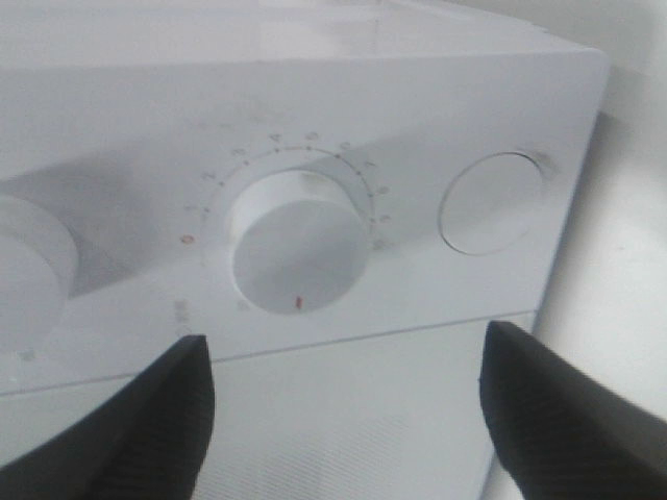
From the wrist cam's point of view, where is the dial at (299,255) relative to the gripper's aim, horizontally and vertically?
0.3 inches to the left, 0.7 inches up.
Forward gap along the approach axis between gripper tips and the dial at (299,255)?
0.9 inches.
